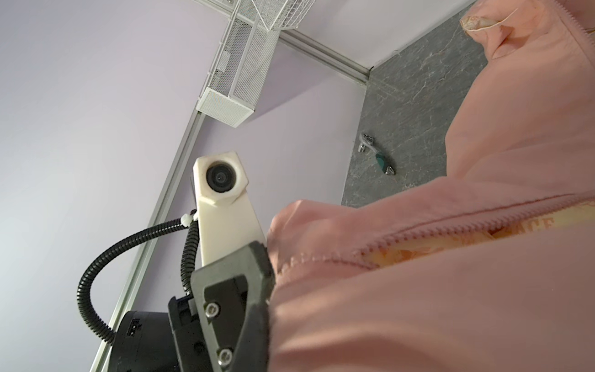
Query: Let me know the depth of the spot at (x=150, y=26). Round it. Reply in plain English.
Result: Estimated at 64 centimeters.
Query: Camera-to-spot at (x=168, y=131) range? Round it. Reply in plain English.
Result: About 64 centimeters from the camera.
Query: Find the depth of the spot at (x=101, y=9). Round it. Reply in plain English.
Result: Around 60 centimeters.
Query: Compute the depth of the spot at (x=443, y=26) in camera coordinates. Round it. Reply in plain English.
Result: About 60 centimeters.
